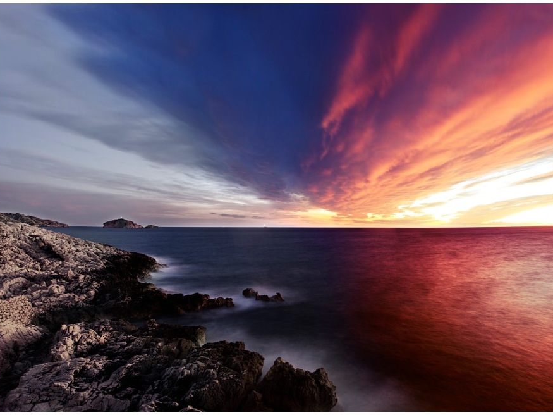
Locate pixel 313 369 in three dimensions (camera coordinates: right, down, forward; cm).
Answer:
(163, 708, 976)

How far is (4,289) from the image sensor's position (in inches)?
445

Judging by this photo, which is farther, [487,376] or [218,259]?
[218,259]

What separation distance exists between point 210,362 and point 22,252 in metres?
16.2

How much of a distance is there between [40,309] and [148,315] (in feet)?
15.4

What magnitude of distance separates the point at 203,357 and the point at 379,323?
11.1 metres

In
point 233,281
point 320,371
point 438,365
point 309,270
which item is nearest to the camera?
point 320,371

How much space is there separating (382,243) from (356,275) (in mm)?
48150

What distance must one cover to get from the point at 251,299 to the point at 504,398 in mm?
14199

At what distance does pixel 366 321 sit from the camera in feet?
47.3

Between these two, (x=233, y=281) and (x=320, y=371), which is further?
(x=233, y=281)

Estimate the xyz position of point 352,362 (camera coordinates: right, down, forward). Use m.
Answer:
(3.48, 7.09, 10.19)

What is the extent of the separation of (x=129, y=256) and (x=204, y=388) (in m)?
22.3

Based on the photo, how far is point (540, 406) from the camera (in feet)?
26.6

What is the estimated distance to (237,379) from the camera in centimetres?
707

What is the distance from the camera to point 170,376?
23.7ft

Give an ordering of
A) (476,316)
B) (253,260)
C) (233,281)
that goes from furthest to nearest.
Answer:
1. (253,260)
2. (233,281)
3. (476,316)

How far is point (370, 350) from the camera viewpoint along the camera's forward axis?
11.1 metres

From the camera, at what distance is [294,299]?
720 inches

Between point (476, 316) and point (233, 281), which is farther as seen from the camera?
point (233, 281)

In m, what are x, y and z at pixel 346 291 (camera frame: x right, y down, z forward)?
(6.37, 7.76, 20.55)

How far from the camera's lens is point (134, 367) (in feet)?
24.7

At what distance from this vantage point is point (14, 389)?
6.43 m
